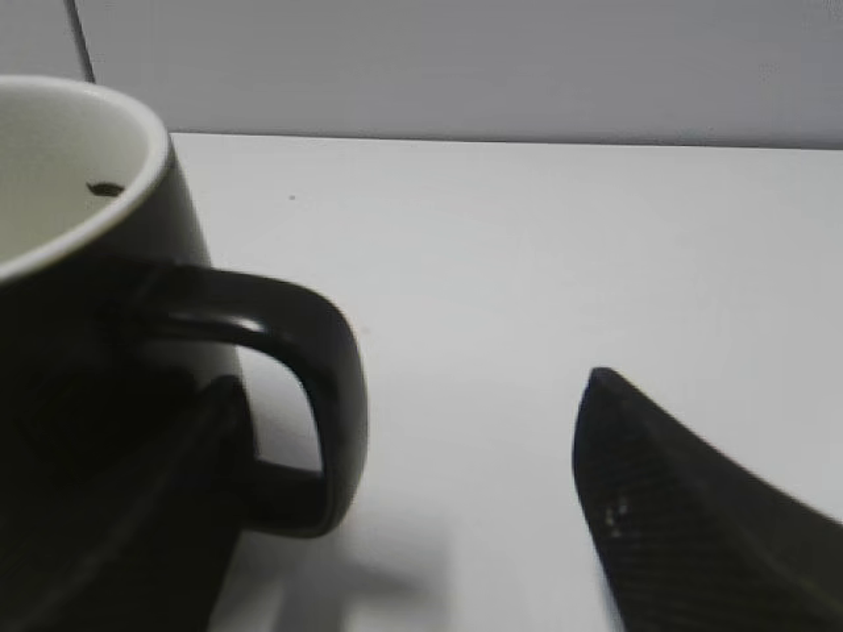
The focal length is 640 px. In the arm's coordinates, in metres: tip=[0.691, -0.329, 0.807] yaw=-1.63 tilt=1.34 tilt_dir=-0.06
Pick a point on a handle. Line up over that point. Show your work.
Handle: at (318, 396)
Where the gripper would land: (416, 535)
Offset right in the image ≈ -0.015 m
Offset up in the image ≈ -0.015 m, after correcting for the viewing angle (in raw pixels, the point is above the landing spot)
Image right, in the arm's axes = (cos(yaw), sin(yaw)) = (cos(-1.63), sin(-1.63)) = (-0.059, -0.998)
Image up, in the arm's axes = (-sin(yaw), cos(yaw)) = (0.998, -0.059)
Move = offset right * image right + offset up * image up = -0.015 * (-0.059, -0.998) + (-0.015) * (0.998, -0.059) = (-0.014, 0.016) m
Goal = tip + move = (0.691, -0.329) + (-0.014, 0.016) = (0.677, -0.313) m
Distance to move = sqrt((-0.014)^2 + 0.016^2) = 0.021 m
Lined up before moving (within 0.02 m)? 0.021 >= 0.02, so no
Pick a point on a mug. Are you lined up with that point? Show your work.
Mug: at (79, 303)
Where the gripper would land: (416, 535)
Offset right in the image ≈ -0.044 m
Offset up in the image ≈ -0.012 m, after correcting for the viewing angle (in raw pixels, the point is above the landing spot)
Image right, in the arm's axes = (cos(yaw), sin(yaw)) = (cos(-1.63), sin(-1.63)) = (-0.059, -0.998)
Image up, in the arm's axes = (-sin(yaw), cos(yaw)) = (0.998, -0.059)
Move = offset right * image right + offset up * image up = -0.044 * (-0.059, -0.998) + (-0.012) * (0.998, -0.059) = (-0.009, 0.045) m
Goal = tip + move = (0.691, -0.329) + (-0.009, 0.045) = (0.682, -0.284) m
Distance to move = sqrt((-0.009)^2 + 0.045^2) = 0.046 m
Lined up (within 0.02 m)? 0.046 >= 0.02, so no
